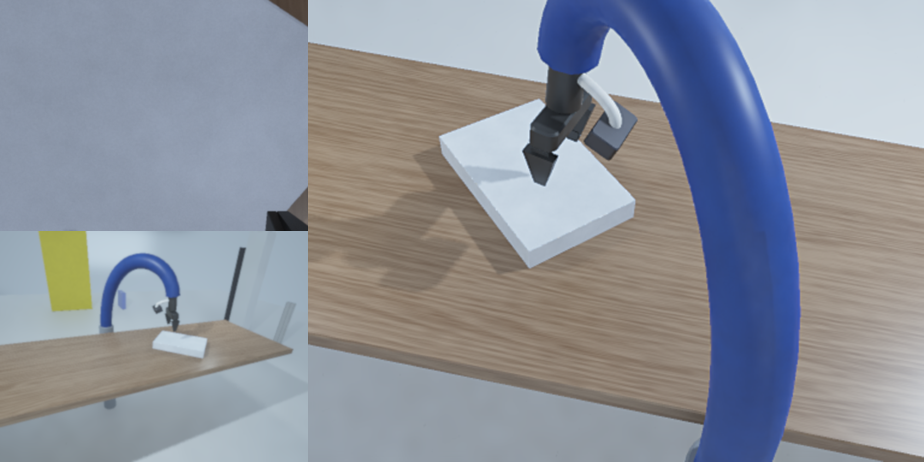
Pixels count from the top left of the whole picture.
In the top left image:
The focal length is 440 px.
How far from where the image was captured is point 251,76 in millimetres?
151

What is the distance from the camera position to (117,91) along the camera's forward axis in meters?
0.152

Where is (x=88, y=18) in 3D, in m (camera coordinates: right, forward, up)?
(-0.021, 0.141, 0.031)

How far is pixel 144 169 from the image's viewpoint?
0.166 m

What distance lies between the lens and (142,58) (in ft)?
0.483

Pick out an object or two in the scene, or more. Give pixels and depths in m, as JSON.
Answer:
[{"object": "box", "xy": [107, 105], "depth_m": 0.154}]

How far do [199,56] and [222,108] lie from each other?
2.1cm

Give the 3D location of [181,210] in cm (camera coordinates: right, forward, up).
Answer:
(1.1, 17.4, -3.7)

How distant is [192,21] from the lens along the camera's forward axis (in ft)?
0.467

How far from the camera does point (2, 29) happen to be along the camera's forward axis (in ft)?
0.465

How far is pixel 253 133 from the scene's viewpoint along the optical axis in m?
0.161

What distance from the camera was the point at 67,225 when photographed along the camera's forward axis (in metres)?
0.176
